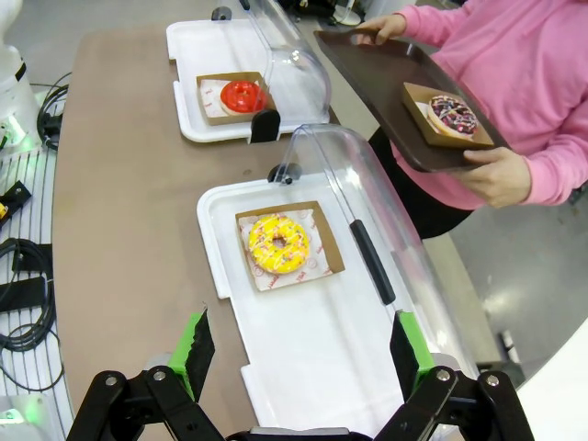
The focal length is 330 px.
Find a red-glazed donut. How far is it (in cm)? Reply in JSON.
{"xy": [242, 96], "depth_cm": 62.9}
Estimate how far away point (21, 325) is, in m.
0.472
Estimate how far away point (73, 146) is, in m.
0.525
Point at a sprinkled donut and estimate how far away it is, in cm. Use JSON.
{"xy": [450, 115], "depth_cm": 44.4}
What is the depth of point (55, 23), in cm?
178.6
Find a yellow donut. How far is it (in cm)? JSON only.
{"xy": [282, 257], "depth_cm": 48.7}
